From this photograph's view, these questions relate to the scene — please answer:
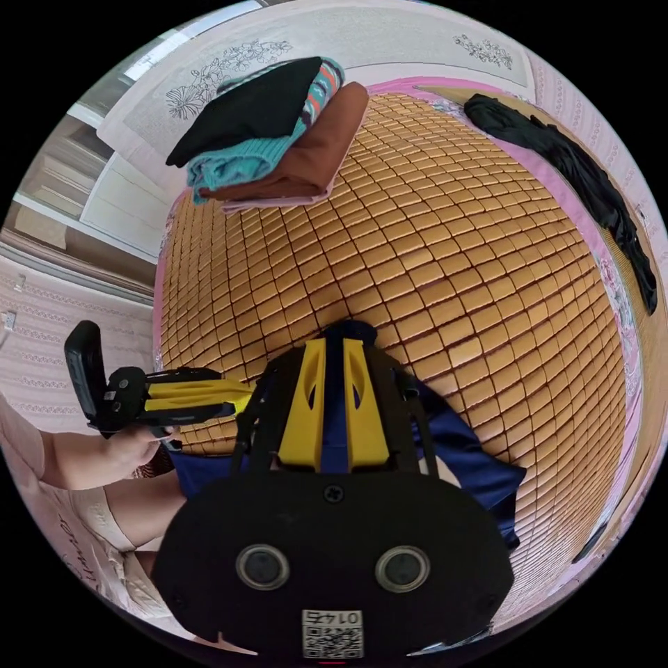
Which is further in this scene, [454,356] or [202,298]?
[202,298]

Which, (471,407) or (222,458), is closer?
(471,407)

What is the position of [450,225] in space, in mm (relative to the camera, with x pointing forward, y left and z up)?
(208, -159, 154)

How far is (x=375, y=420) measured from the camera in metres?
0.071

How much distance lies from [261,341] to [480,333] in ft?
0.890

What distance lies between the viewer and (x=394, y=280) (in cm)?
21.8

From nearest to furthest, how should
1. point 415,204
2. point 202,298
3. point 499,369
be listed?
point 499,369, point 415,204, point 202,298

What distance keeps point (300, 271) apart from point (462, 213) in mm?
247

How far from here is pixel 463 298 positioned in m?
0.191

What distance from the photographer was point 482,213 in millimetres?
196

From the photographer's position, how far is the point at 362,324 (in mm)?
217

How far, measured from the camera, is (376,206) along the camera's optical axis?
0.796 feet

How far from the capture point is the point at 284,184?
224 millimetres

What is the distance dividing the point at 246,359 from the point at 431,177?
0.405m

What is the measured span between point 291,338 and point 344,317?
0.072 metres

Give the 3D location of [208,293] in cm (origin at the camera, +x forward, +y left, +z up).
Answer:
(30.8, 22.4, 8.5)

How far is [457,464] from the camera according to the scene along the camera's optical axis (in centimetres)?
16.2

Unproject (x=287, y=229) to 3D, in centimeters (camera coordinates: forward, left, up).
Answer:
(28.5, 7.3, 18.0)

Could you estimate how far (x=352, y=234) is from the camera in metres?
0.244

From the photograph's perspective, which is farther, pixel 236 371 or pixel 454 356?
pixel 236 371

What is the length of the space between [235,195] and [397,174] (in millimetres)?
283

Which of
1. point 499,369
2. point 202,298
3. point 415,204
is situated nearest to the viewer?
point 499,369

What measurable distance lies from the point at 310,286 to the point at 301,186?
0.490ft
